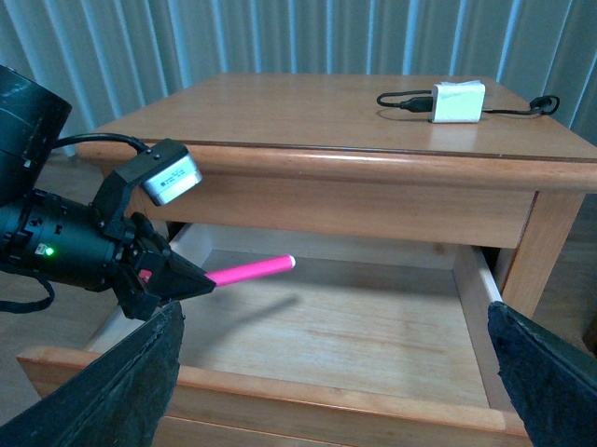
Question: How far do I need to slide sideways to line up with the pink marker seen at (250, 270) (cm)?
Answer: left 5.5cm

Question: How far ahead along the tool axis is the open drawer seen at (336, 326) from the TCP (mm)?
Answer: about 225mm

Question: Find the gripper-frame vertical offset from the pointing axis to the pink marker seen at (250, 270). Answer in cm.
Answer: down 14.1cm

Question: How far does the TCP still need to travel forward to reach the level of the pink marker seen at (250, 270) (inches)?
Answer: about 8.2in

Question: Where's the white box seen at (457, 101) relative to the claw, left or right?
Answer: right

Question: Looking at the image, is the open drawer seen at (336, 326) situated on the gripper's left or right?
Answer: right

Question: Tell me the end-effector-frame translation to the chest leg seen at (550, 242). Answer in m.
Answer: right 0.220m, then down 0.109m, then forward 0.208m

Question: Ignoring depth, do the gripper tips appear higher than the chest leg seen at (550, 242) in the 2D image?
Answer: no

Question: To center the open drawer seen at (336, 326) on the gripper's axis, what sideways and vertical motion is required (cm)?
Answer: right 3.2cm, then down 23.0cm

